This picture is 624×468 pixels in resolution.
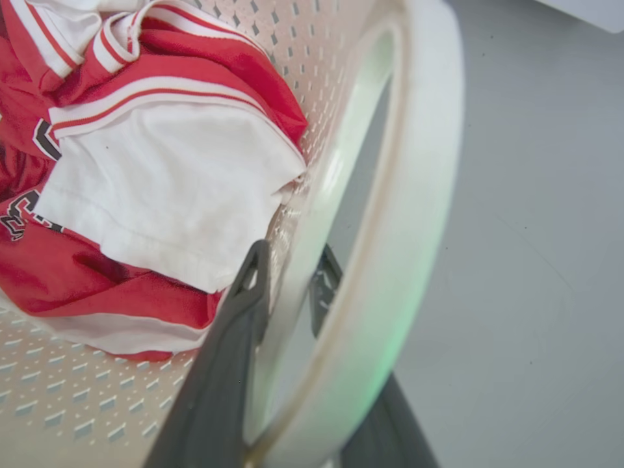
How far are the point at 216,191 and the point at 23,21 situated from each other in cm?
14.7

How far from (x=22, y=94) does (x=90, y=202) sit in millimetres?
87

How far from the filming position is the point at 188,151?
0.594ft

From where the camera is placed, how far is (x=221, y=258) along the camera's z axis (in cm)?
19.6

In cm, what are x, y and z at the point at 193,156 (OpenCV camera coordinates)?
(-7.0, -4.6, 18.3)

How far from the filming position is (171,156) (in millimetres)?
179

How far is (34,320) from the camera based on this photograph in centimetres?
18.7

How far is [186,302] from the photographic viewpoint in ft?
0.663

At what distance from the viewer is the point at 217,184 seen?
0.190m

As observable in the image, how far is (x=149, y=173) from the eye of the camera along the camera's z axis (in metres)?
0.178

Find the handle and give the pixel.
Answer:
(422, 162)

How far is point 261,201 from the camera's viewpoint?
197 millimetres

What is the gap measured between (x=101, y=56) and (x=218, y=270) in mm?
139

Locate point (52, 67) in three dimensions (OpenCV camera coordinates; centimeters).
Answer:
(-14.8, -9.6, 16.7)
